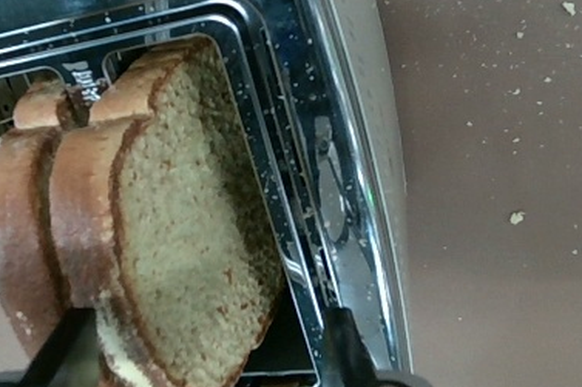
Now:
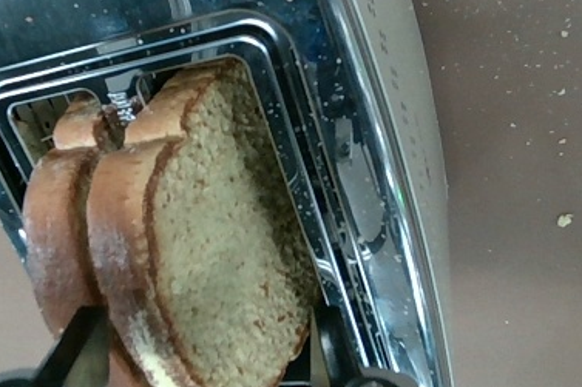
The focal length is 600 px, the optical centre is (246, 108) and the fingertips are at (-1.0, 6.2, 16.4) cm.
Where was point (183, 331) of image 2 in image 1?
[147, 314]
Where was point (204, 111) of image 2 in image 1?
[172, 92]
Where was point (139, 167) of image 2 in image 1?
[106, 143]
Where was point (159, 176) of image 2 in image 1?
[126, 153]
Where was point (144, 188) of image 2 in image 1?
[110, 165]
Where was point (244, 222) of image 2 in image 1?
[209, 207]
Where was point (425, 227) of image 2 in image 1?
[389, 216]
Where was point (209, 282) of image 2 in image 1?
[173, 265]
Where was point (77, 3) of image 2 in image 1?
out of view
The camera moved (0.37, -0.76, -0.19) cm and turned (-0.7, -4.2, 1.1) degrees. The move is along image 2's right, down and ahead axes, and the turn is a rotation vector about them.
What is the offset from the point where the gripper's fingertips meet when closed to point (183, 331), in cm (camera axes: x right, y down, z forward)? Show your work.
In image 1: (147, 314)
Lens distortion: small
Corrected for the turn = (147, 314) rotated by (0.7, 4.2, -1.1) degrees = (196, 305)
Parallax in y = 305 − 331 = -26 px
Pixels from centre = 305 − 108 = 197 px
Depth = (focal length × move down − pixels from centre × move ahead) / parallax = (600 × (-0.76) − 197 × (-0.19)) / (-26) = (-456 − (-37.43)) / (-26) = -418.57 / (-26) = 16.1 cm
Right of the camera = (x − centre x) × depth / focal length = (183 − 246) × 16.1 / 600 = -1.7 cm
Down from the camera = (y − centre y) × depth / focal length = (331 − 108) × 16.1 / 600 = 6.0 cm
From the fingertips = (right, down, depth) − fingertips = (-1.7, 6.0, 16.1) − (-1.0, 6.2, 16.4) = (-0.7, -0.2, -0.3) cm
Is that point where the fingertips would close? yes
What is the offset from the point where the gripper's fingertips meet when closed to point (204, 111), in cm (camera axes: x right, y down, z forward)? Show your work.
In image 1: (172, 92)
Lens distortion: small
Corrected for the turn = (172, 92) rotated by (0.7, 4.2, -1.1) degrees = (216, 86)
Parallax in y = 86 − 111 = -25 px
Pixels from centre = 86 − 108 = -22 px
Depth = (focal length × move down − pixels from centre × move ahead) / parallax = (600 × (-0.76) − (-22) × (-0.19)) / (-25) = (-456 − 4.18) / (-25) = -460.18 / (-25) = 18.4 cm
Right of the camera = (x − centre x) × depth / focal length = (204 − 246) × 18.4 / 600 = -1.3 cm
Down from the camera = (y − centre y) × depth / focal length = (111 − 108) × 18.4 / 600 = 0.1 cm
From the fingertips = (right, down, depth) − fingertips = (-1.3, 0.1, 18.4) − (-1.0, 6.2, 16.4) = (-0.3, -6.1, 2.0) cm
Is that point where the fingertips would close? no
